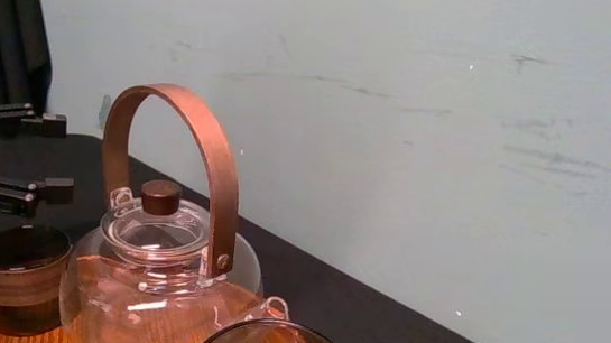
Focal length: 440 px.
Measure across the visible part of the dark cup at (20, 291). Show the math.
Actual size ≈ 8.6 cm
Edge pixels: (20, 226), (20, 335)
Size in the image = 335 - 226 = 109 px
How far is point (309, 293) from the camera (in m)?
0.41
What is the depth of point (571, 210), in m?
0.30
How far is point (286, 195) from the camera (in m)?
0.50
